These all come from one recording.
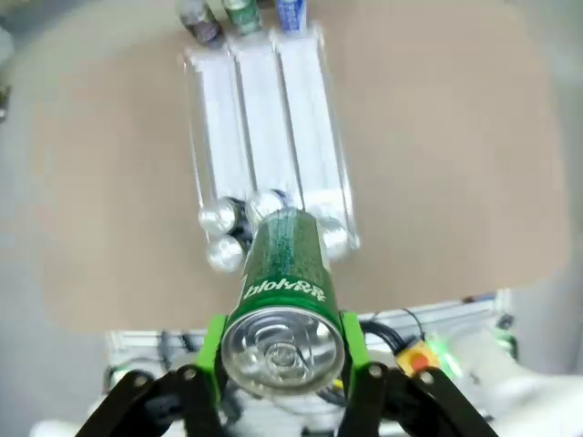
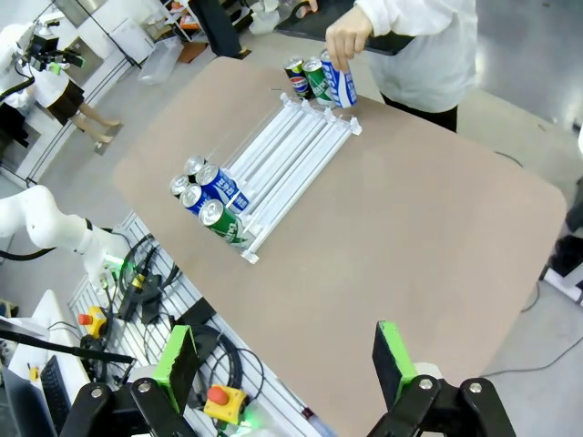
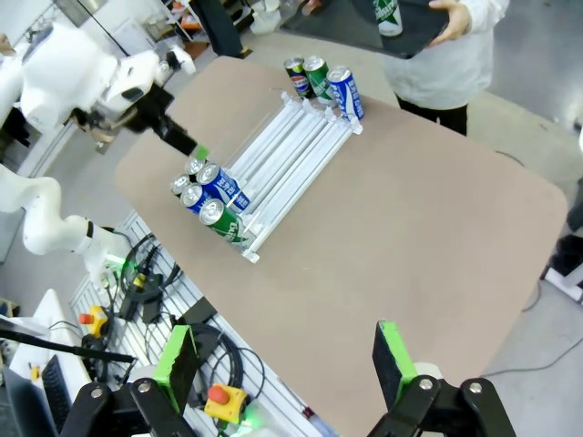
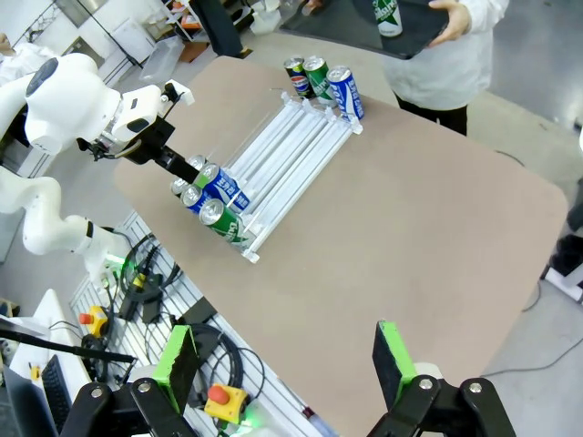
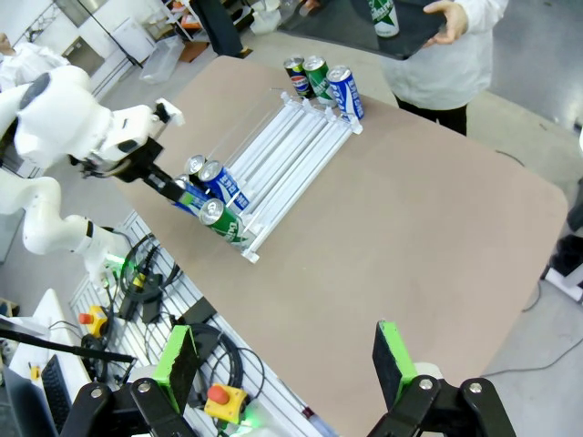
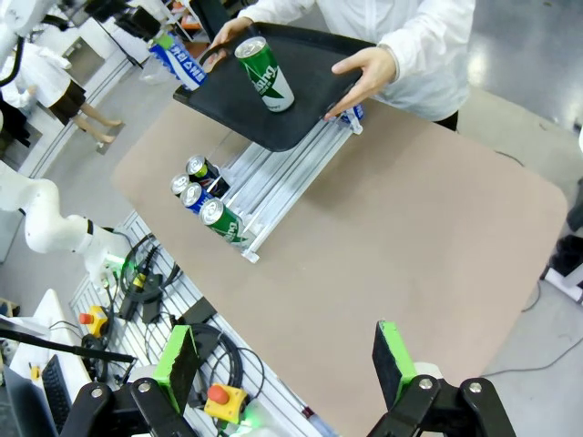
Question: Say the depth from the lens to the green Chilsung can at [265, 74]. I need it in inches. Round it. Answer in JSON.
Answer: {"value_in": 19}

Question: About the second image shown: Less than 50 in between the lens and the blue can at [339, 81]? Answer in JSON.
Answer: {"value": true}

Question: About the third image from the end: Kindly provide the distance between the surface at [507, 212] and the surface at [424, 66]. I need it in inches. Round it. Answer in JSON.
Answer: {"value_in": 18}

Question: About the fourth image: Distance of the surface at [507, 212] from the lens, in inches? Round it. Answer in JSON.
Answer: {"value_in": 20}

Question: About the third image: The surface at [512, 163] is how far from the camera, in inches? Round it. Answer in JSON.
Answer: {"value_in": 21}

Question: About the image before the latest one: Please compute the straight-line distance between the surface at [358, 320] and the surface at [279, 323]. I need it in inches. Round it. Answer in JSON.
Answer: {"value_in": 6}

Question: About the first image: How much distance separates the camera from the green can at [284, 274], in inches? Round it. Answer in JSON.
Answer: {"value_in": 5}

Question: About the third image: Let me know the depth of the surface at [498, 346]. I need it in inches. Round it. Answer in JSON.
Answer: {"value_in": 17}

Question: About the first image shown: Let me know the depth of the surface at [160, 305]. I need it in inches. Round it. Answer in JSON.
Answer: {"value_in": 24}

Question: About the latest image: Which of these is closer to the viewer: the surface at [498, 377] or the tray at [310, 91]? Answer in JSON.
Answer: {"value": "tray at [310, 91]"}

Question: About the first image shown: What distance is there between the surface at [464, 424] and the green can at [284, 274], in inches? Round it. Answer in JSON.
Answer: {"value_in": 4}

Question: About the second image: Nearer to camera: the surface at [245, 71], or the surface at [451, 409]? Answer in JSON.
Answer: {"value": "surface at [451, 409]"}

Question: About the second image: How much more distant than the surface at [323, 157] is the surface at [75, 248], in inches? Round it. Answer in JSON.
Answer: {"value_in": 6}

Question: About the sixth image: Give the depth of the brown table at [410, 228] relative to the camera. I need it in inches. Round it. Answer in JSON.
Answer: {"value_in": 23}

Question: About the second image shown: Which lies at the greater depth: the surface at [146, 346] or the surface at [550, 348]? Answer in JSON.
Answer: {"value": "surface at [550, 348]"}

